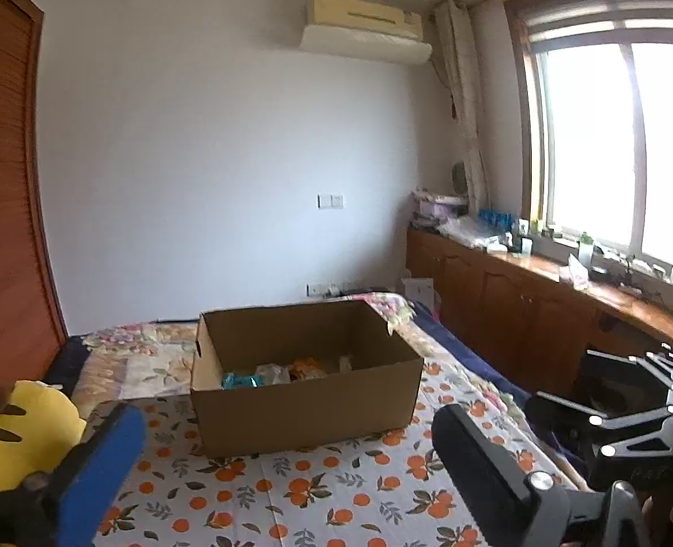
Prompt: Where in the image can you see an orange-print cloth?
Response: 293,531

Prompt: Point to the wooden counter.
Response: 545,295

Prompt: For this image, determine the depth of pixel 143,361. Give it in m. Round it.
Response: about 1.02 m

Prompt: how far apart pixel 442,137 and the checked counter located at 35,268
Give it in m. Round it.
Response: This photo doesn't show any checked counter.

